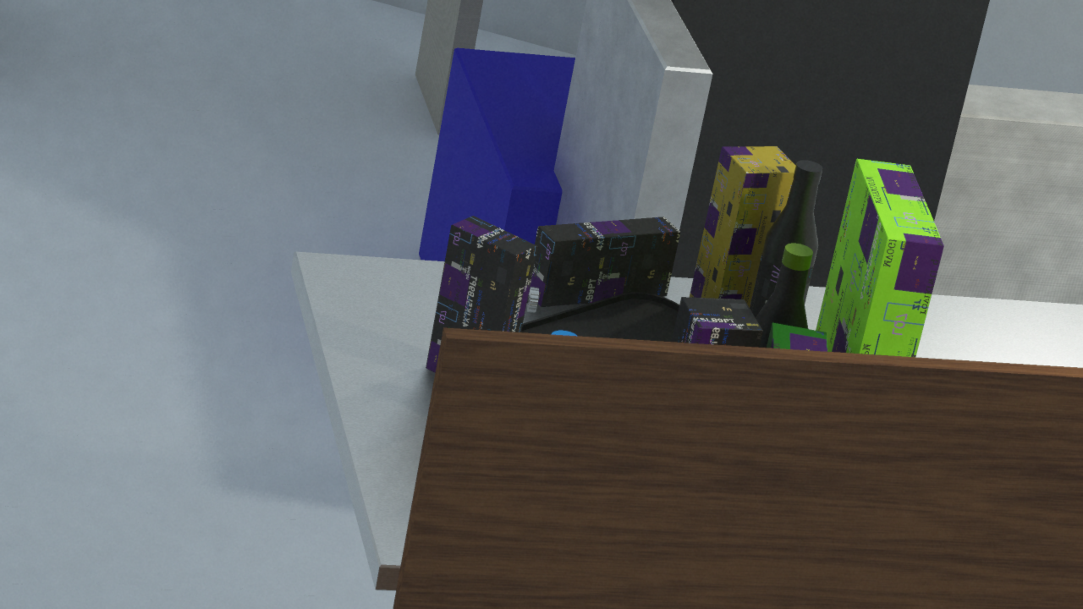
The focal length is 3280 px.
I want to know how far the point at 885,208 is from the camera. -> 3.4 meters
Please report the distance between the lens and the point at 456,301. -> 3.5 meters
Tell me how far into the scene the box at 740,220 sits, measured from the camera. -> 3.7 meters
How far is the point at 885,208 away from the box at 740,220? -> 0.3 meters
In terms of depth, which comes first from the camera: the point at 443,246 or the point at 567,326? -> the point at 567,326
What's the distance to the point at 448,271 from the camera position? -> 3.5 meters
